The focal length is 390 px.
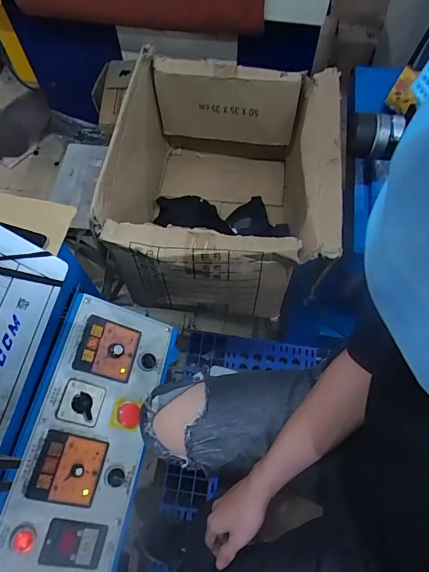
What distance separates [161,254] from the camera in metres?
0.68

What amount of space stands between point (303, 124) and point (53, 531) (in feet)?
2.92

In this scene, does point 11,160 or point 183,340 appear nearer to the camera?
point 183,340

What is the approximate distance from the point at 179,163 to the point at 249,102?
0.29 metres

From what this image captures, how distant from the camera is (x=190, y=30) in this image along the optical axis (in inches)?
57.07

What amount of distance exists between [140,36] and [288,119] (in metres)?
0.98

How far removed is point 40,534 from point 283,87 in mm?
968

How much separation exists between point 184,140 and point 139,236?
525 mm

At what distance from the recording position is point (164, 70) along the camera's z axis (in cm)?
89.5

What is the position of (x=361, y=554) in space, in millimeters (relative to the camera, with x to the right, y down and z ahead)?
(170, 311, 451)

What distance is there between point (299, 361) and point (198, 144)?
2.630ft

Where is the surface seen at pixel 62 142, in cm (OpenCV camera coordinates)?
(-74.2, -69.9, 190.3)

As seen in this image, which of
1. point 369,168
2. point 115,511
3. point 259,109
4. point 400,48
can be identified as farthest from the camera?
point 400,48

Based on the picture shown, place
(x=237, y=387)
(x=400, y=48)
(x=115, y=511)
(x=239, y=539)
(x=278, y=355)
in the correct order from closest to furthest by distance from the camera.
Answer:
(x=239, y=539) < (x=237, y=387) < (x=115, y=511) < (x=278, y=355) < (x=400, y=48)

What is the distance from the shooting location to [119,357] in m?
0.67

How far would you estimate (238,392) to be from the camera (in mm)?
543

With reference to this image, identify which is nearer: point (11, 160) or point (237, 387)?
point (237, 387)

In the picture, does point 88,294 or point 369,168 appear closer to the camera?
point 88,294

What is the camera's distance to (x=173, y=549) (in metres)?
1.09

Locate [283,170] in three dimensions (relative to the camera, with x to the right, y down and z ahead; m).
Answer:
(0.195, -0.324, 1.097)

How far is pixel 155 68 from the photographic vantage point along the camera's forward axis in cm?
89.2

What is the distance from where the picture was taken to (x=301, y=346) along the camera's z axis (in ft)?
4.54

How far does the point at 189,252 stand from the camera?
67.3 cm
